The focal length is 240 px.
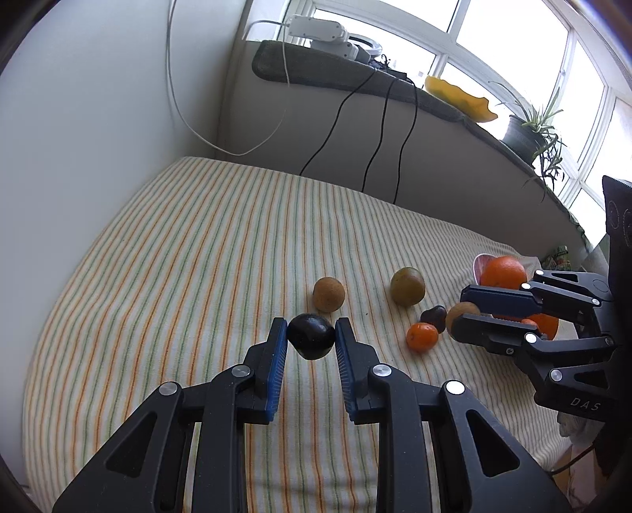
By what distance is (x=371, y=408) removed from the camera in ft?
0.214

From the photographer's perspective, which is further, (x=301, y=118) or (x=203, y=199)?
(x=301, y=118)

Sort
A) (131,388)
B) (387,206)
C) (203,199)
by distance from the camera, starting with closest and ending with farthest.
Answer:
1. (131,388)
2. (203,199)
3. (387,206)

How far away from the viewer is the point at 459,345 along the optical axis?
0.191 meters

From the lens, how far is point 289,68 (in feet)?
1.090

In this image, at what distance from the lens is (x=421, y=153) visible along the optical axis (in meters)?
0.437

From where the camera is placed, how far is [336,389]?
0.138 metres

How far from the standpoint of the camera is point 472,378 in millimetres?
163

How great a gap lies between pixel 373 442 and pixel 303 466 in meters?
0.046

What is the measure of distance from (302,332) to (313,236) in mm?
142

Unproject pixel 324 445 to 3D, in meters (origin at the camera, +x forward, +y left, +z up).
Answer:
(0.111, -0.008, -0.107)

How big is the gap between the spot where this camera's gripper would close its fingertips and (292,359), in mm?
35

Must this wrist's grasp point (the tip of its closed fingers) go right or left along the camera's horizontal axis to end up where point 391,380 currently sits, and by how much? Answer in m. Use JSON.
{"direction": "right", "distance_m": 0.027}

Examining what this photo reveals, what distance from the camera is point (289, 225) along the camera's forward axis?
0.242 m

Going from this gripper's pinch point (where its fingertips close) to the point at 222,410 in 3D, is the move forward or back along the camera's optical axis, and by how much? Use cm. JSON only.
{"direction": "back", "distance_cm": 7.2}

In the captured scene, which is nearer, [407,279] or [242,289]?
[242,289]

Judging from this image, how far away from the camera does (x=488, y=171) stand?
45.0 centimetres

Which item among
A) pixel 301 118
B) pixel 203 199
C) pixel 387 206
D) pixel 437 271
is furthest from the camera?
pixel 301 118

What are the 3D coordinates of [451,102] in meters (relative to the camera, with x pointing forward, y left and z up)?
(0.389, -0.316, 0.359)

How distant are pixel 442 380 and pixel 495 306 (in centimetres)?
7.7

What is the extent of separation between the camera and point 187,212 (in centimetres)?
21.5

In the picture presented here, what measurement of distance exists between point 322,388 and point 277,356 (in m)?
0.067

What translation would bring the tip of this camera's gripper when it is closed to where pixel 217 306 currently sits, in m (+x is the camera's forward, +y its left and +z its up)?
(0.029, 0.066, 0.003)

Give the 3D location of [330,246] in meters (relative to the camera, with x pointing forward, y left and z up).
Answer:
(0.240, -0.019, 0.014)

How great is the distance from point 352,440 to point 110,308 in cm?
18.5

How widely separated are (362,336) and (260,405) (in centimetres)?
12.5

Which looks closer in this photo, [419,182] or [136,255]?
[136,255]
